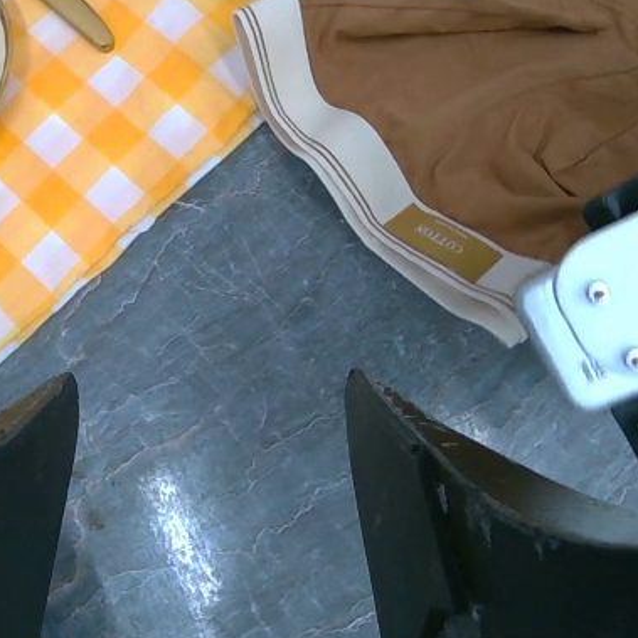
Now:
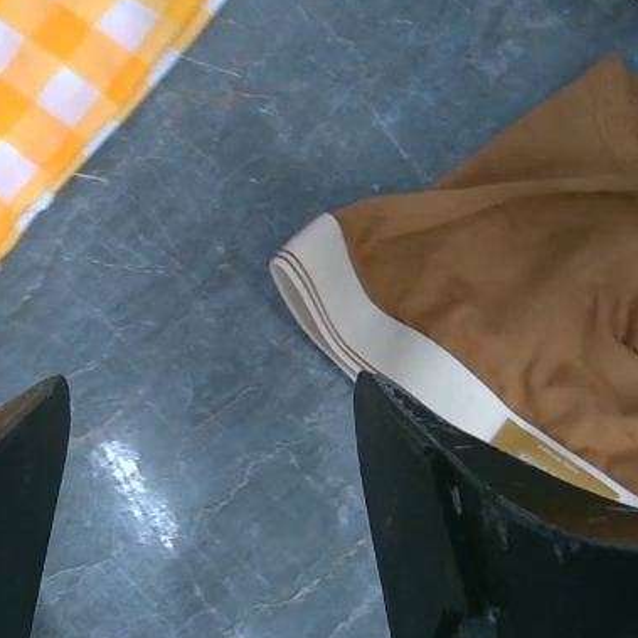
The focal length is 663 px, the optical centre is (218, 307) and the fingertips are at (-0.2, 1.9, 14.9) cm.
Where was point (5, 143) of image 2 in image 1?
[116, 169]
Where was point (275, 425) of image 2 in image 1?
[343, 455]
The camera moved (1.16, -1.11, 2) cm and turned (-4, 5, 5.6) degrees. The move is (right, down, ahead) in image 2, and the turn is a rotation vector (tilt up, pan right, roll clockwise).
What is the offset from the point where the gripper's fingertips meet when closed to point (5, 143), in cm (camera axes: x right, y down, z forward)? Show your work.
Same point in image 1: (116, 169)
Lens distortion: small
Without the rotation = (116, 169) rotated by (4, -5, -5.6) degrees = (38, 131)
Shift in x = 38 - 5 = 33 px
Pixels from centre = 38 - 218 = -180 px
Depth = (focal length * move right - pixels from centre * move ahead) / shift = (663 * 1.16 - (-180) * 2) / 33 = (769.08 - (-360)) / 33 = 1129.08 / 33 = 34.2 cm
Right of the camera = (x - centre x) * depth / focal length = (5 - 218) * 34.2 / 663 = -11.0 cm
Down from the camera = (y - centre y) * depth / focal length = (143 - 307) * 34.2 / 663 = -8.5 cm
Offset = (right, down, depth) - fingertips = (-11.0, -8.5, 34.2) - (-0.2, 1.9, 14.9) = (-10.8, -10.4, 19.3) cm
Between the fingers? no
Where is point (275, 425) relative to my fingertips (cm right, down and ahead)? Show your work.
Same point in image 1: (343, 455)
Lens distortion: small
Without the rotation = (343, 455) rotated by (4, -5, -5.6) degrees = (294, 396)
Shift in y = 396 - 425 = -29 px
Pixels from centre = 396 - 307 = 89 px
Depth = (focal length * move down - pixels from centre * move ahead) / shift = (663 * (-1.11) - 89 * 2) / (-29) = (-735.93 - 178) / (-29) = -913.93 / (-29) = 31.5 cm
Right of the camera = (x - centre x) * depth / focal length = (275 - 218) * 31.5 / 663 = 2.7 cm
Down from the camera = (y - centre y) * depth / focal length = (425 - 307) * 31.5 / 663 = 5.6 cm
Offset = (right, down, depth) - fingertips = (2.7, 5.6, 31.5) - (-0.2, 1.9, 14.9) = (2.9, 3.7, 16.6) cm
Between the fingers? no
